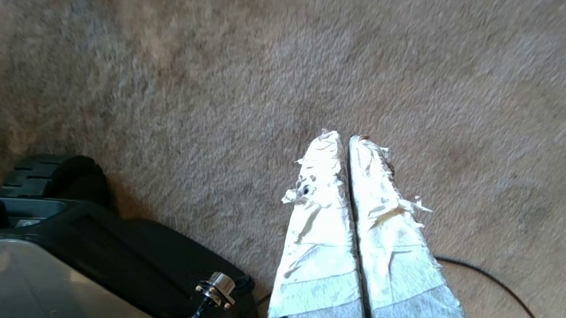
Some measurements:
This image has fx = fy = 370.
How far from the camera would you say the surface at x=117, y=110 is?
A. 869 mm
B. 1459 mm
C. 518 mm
C.
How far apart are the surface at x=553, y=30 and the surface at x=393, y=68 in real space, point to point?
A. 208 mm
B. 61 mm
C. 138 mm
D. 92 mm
A.
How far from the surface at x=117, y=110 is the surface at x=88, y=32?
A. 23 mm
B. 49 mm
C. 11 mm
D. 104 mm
D.
